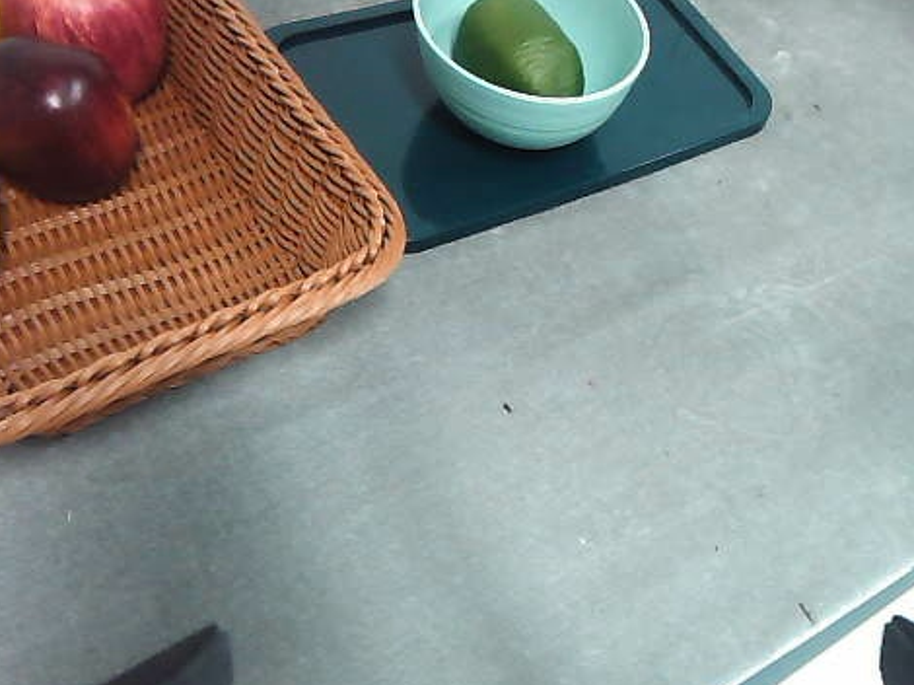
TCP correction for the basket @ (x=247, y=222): 14.6 centimeters left, then 1.8 centimeters up
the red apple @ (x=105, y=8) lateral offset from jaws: 19.7 centimeters left
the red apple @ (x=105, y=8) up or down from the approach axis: up
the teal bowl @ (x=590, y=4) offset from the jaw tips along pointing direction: 42.8 centimeters
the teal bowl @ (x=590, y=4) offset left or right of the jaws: 1.6 centimeters right
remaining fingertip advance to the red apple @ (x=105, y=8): 31.7 centimeters
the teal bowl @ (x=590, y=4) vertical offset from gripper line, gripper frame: 12.0 centimeters up
